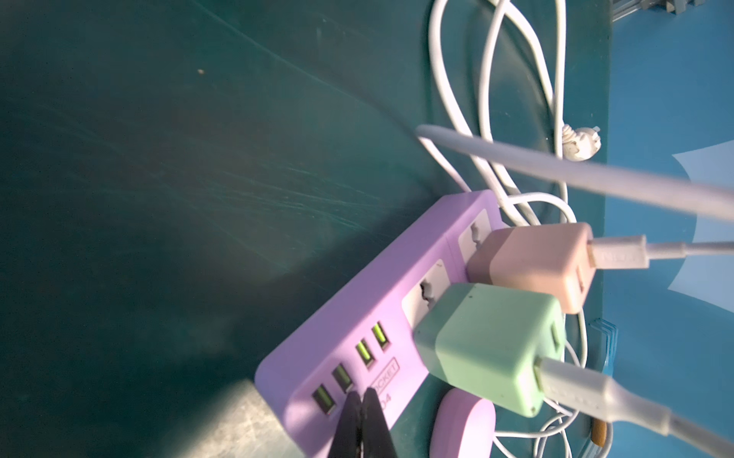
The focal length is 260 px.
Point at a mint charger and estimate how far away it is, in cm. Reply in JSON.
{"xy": [488, 344], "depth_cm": 9.7}
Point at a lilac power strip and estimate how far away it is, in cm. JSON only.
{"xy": [358, 302], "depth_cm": 11.4}
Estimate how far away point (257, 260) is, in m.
0.104
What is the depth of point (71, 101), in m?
0.072
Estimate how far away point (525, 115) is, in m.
0.243
